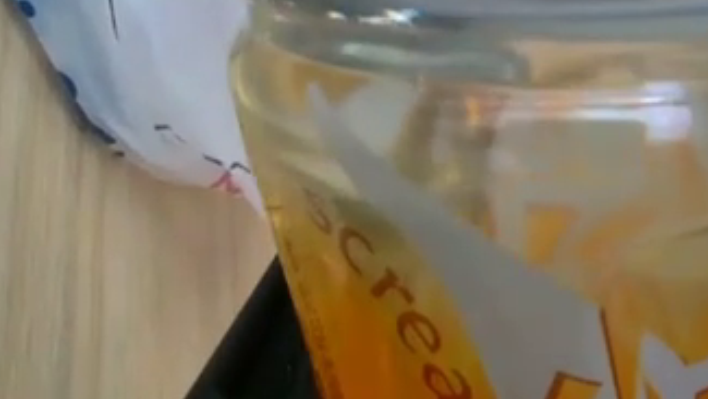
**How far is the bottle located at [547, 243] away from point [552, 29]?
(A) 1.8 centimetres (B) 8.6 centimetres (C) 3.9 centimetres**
(A) 1.8 centimetres

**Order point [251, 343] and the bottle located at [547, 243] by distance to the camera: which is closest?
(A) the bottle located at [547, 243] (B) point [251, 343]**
(A) the bottle located at [547, 243]

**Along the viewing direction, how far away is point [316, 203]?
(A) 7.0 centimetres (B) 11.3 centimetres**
(A) 7.0 centimetres

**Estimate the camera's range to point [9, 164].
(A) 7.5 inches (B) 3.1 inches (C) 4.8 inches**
(A) 7.5 inches

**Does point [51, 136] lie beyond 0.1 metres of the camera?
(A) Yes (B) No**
(A) Yes

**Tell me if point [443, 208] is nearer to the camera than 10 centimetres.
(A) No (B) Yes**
(B) Yes

